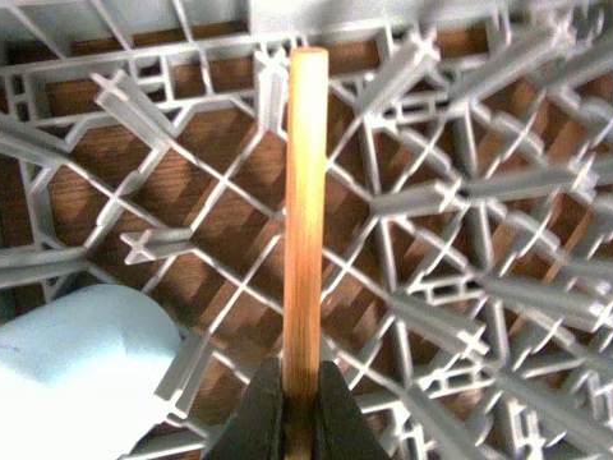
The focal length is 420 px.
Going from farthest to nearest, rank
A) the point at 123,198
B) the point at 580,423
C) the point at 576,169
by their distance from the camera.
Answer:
the point at 123,198
the point at 580,423
the point at 576,169

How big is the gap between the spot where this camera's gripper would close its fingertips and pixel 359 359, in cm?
13.0

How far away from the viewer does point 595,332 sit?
0.243 meters

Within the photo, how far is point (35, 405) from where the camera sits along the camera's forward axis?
0.118 m

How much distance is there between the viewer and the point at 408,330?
0.766ft

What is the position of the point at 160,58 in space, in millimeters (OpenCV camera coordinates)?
(-75, -88, 209)

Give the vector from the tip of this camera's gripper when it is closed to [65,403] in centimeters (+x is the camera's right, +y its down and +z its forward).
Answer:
(-7.2, 1.9, 3.1)

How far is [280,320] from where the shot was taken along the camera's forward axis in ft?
0.746

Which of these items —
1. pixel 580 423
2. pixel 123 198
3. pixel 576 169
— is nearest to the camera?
pixel 576 169

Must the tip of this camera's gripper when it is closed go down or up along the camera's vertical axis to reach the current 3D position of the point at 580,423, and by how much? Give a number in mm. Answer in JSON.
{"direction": "down", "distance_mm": 46}

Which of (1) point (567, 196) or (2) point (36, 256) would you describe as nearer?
(2) point (36, 256)

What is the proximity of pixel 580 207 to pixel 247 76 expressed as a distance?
204 mm

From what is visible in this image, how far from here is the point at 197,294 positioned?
0.222 metres

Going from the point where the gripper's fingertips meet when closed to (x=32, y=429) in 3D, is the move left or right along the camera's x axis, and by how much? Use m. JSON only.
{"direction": "left", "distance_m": 0.076}

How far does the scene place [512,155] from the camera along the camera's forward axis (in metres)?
0.232

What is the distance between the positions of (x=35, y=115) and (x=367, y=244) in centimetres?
18.3

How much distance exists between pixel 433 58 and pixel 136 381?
0.165m

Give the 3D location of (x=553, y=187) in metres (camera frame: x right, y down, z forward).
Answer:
(0.097, -0.017, 0.163)

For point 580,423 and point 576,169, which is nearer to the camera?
point 576,169

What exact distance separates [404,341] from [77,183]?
193mm

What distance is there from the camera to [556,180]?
161 millimetres

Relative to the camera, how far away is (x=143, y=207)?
219 mm

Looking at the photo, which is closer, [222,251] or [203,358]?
[203,358]

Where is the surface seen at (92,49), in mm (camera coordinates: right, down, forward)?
(-110, -93, 209)

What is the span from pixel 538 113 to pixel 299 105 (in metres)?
0.214

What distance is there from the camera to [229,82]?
0.726 feet

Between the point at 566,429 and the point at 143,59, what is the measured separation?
262 millimetres
